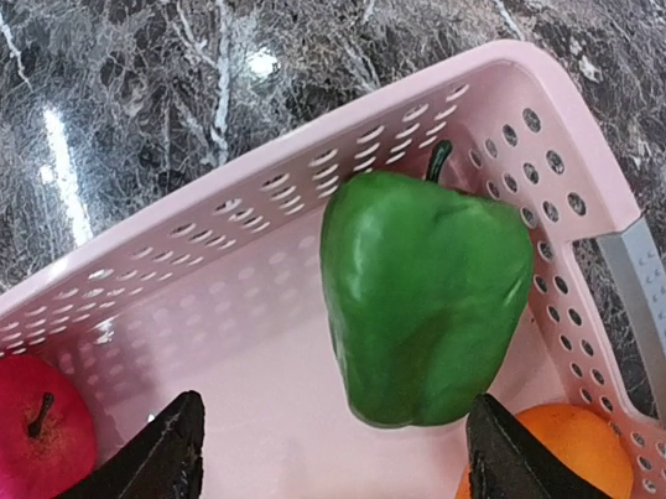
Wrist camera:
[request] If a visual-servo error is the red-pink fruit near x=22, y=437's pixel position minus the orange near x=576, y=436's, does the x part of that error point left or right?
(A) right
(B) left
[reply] B
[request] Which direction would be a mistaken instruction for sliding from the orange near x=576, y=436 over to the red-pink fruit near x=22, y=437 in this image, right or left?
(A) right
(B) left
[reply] A
